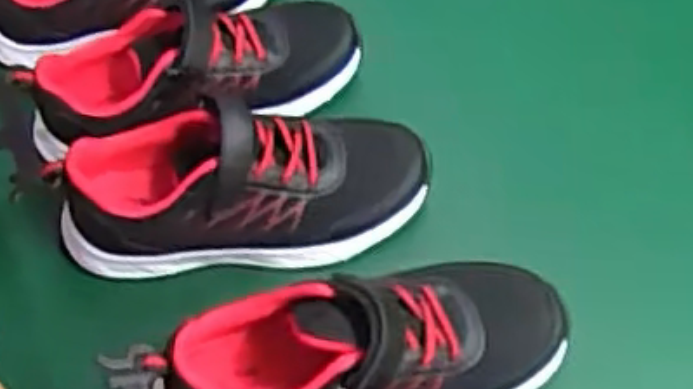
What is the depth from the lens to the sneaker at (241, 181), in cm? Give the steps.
Edge pixels: (60, 198), (428, 176)
Actual size across the view ≈ 23.6 cm
Size in pixels = √((428 − 60)² + (198 − 176)²) = 369 px
Focal length ≈ 1040 px
Depth = focal length × actual size / size in pixels = 1040 × 23.6 / 369 = 66.5 cm
